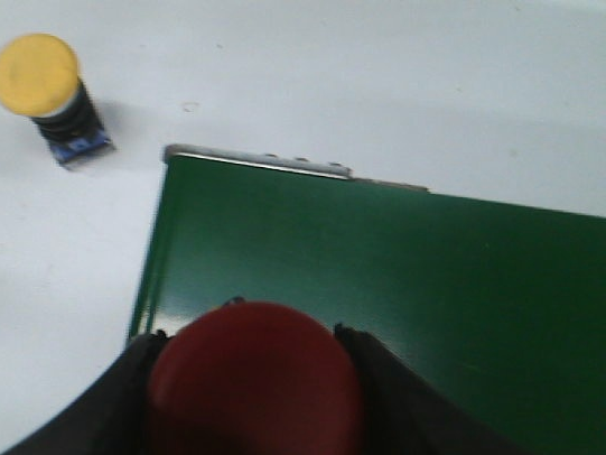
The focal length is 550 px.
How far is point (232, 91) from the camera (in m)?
0.311
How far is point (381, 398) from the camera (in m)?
0.095
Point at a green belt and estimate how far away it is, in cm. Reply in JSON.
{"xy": [393, 291], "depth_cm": 22.0}
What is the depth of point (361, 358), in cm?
11.0
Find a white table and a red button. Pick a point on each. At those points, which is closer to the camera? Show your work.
White table: pixel (2, 315), depth ≈ 28.6 cm
Red button: pixel (253, 416), depth ≈ 9.4 cm
Depths: 9.4 < 28.6
Closer: red button
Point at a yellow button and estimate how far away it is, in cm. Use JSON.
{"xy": [40, 84], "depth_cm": 23.3}
